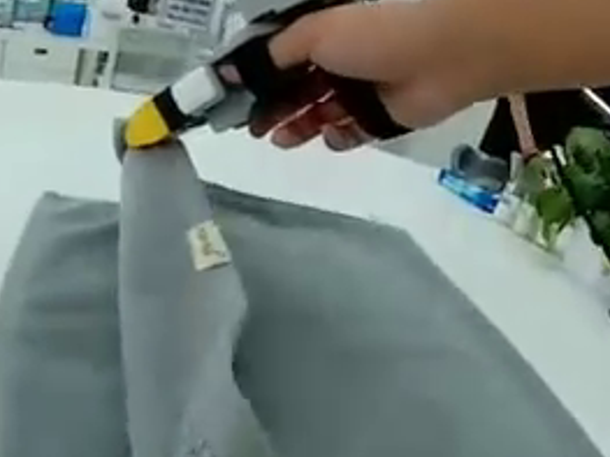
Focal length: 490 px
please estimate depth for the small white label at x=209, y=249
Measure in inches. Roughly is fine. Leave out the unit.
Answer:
8
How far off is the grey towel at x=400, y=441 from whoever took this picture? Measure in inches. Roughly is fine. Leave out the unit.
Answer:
9
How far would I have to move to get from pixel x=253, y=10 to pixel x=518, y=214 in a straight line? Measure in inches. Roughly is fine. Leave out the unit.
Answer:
33
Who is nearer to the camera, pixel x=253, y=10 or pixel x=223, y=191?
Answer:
pixel x=253, y=10
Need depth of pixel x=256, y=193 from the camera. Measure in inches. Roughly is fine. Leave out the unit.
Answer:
21
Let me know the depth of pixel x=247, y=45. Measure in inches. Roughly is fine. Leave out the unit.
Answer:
10
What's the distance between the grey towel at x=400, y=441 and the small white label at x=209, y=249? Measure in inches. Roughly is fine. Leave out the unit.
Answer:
5
